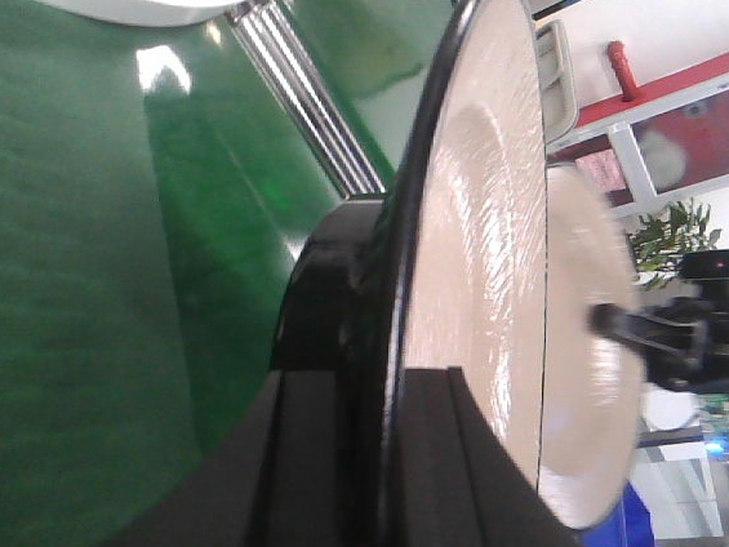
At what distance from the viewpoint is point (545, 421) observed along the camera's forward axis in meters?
0.322

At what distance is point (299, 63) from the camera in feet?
1.865

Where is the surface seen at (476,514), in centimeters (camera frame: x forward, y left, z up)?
(7.5, -1.3, -2.8)

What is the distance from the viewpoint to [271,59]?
52.7 cm

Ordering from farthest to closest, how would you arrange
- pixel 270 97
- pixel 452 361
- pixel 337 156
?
1. pixel 337 156
2. pixel 270 97
3. pixel 452 361

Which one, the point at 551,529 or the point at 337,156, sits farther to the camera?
the point at 337,156

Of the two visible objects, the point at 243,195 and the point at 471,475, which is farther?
the point at 243,195

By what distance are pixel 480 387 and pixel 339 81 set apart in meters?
0.473

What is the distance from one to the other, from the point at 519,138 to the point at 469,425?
0.506 feet

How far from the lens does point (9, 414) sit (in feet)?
0.901

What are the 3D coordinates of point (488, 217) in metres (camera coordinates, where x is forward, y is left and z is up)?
(0.225, -0.044, 0.020)

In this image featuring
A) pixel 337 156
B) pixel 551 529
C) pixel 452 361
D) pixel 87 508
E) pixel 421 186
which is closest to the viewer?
pixel 551 529

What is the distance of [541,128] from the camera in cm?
23.4

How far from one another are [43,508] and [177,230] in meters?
0.167

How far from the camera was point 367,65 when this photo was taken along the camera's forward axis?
0.706 meters

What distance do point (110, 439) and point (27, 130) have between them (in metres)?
0.157

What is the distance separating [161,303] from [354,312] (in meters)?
0.274

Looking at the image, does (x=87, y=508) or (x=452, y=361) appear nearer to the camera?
(x=452, y=361)

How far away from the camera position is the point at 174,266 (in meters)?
0.372

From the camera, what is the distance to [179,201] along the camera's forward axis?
0.388 m

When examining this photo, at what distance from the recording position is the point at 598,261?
0.369 m

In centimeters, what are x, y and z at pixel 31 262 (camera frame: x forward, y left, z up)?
(29.9, 15.6, 0.5)

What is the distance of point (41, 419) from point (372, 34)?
59.0 cm
